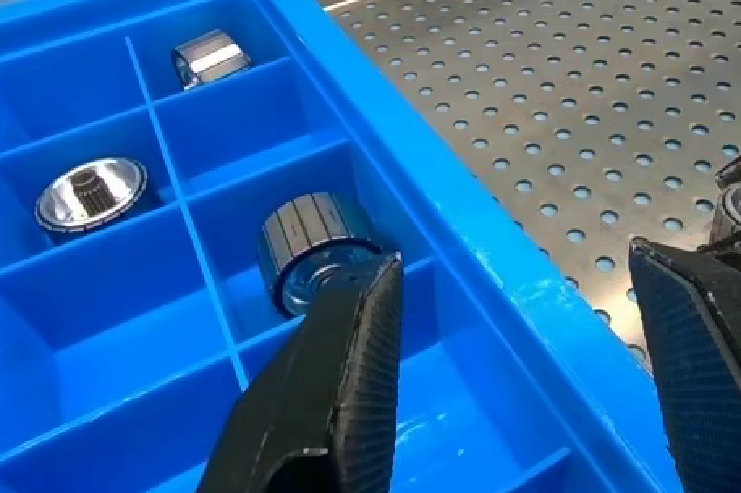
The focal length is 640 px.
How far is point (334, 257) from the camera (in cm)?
17.5
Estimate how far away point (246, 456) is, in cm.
6.3
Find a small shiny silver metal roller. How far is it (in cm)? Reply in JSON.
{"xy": [209, 57], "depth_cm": 23.5}
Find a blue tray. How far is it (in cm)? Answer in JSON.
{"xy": [123, 338], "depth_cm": 19.0}
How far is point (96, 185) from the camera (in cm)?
19.8
